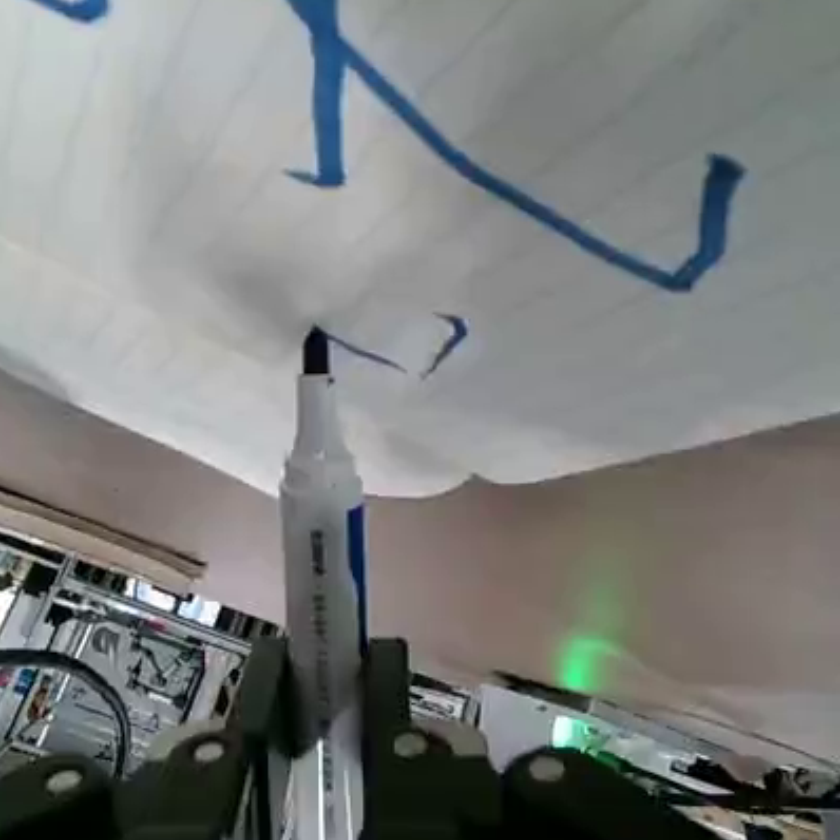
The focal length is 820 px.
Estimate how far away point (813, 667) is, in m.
0.310
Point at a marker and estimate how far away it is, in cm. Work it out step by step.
Pixel: (323, 488)
Edge pixels: (287, 610), (363, 607)
Span in the image = √((363 − 287)² + (610 − 607)²) = 76 px
Actual span ≈ 1.3 cm
Distance from the camera = focal length × actual span ÷ span in the image = 820 × 1.3 ÷ 76 = 14.0 cm
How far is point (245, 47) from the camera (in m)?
0.087
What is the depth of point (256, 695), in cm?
12.5
